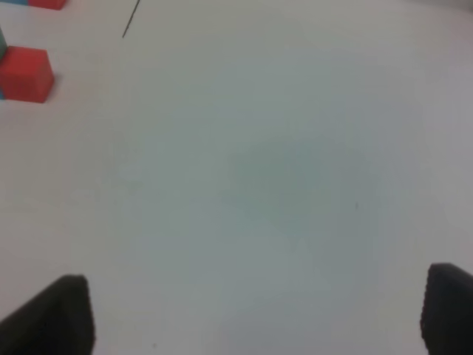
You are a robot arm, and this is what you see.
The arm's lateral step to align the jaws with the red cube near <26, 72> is 8.0 inches to the left.
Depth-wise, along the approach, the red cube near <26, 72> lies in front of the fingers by 14.4 inches.
